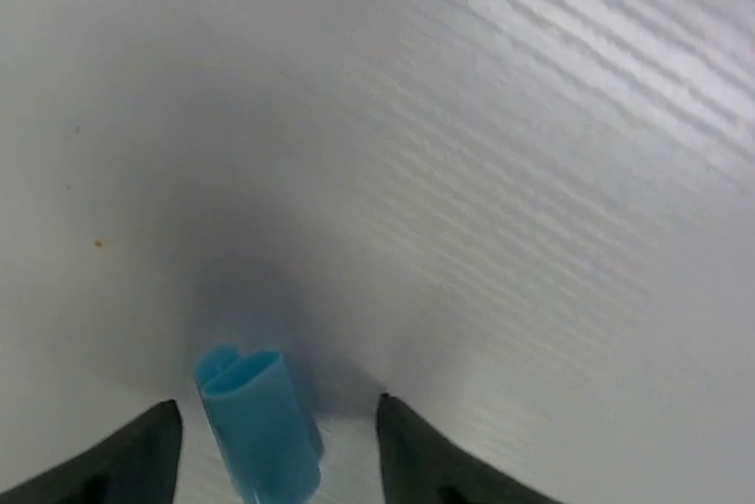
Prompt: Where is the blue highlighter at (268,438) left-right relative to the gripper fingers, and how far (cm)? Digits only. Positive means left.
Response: +0.2

